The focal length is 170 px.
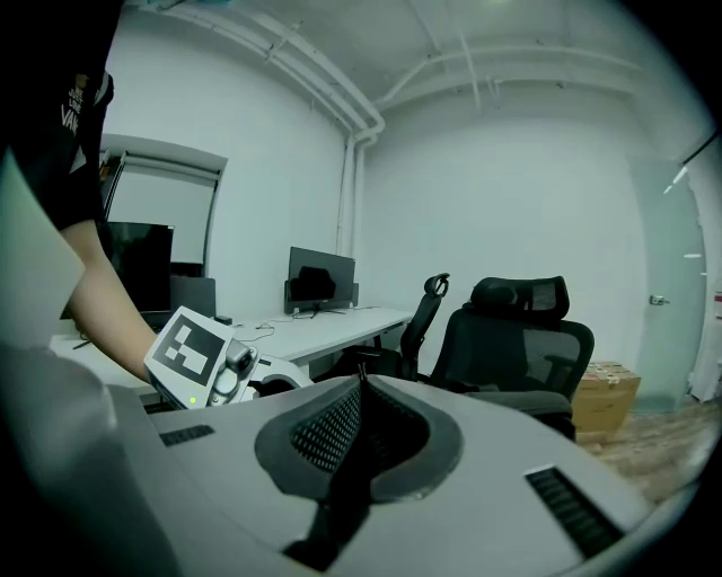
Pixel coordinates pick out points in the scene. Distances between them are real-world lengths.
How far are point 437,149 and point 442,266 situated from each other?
4.292ft

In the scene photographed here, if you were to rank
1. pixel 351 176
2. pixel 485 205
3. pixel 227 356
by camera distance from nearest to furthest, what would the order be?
1. pixel 227 356
2. pixel 485 205
3. pixel 351 176

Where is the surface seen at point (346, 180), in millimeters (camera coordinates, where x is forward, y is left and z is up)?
(1704, 198, 1234)

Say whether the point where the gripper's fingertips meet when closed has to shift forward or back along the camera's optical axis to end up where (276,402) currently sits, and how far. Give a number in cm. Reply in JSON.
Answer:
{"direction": "back", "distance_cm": 3.8}

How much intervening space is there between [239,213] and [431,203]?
164.1 cm

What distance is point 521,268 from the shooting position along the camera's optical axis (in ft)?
3.76

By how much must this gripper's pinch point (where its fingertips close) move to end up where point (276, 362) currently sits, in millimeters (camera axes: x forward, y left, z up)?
(83, 102, -35)

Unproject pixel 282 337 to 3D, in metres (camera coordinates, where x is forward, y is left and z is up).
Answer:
(0.732, 0.380, -0.215)

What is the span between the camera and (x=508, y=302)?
530mm

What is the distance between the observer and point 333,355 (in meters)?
1.70

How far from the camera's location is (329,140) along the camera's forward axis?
4.887 feet

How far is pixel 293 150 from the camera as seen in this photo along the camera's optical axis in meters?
1.17

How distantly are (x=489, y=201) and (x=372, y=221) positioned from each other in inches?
47.39

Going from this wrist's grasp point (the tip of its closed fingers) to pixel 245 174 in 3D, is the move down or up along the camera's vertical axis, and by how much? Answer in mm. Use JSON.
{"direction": "up", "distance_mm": 859}

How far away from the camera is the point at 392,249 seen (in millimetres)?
1742

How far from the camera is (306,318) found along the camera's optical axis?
112.6 centimetres

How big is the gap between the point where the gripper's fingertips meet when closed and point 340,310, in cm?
140.6

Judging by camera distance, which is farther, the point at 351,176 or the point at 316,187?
the point at 351,176

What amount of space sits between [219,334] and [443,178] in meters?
2.00

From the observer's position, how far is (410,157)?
5.238 ft

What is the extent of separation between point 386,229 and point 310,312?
1161mm

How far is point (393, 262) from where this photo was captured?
1.74 m

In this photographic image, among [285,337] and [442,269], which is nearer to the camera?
[285,337]

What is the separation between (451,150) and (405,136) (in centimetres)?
61.4

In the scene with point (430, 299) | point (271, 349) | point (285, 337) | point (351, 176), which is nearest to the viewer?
point (271, 349)

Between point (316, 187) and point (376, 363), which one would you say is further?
point (316, 187)

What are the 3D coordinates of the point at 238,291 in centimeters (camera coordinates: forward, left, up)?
(94.5, 80.5, -0.1)
